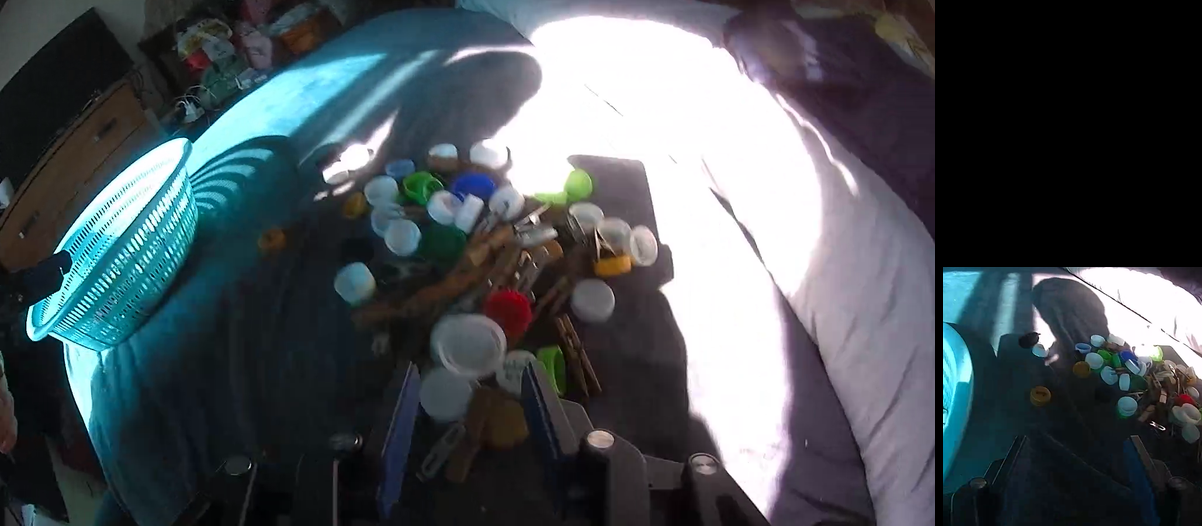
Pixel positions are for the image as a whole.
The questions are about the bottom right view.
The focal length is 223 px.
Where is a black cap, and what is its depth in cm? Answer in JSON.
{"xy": [1028, 339], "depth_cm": 40.6}
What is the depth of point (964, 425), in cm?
15.5
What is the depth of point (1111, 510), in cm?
22.6
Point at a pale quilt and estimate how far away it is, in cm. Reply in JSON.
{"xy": [1186, 314], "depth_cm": 53.3}
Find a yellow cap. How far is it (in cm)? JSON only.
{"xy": [1040, 396], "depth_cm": 31.8}
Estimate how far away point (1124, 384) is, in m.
0.374
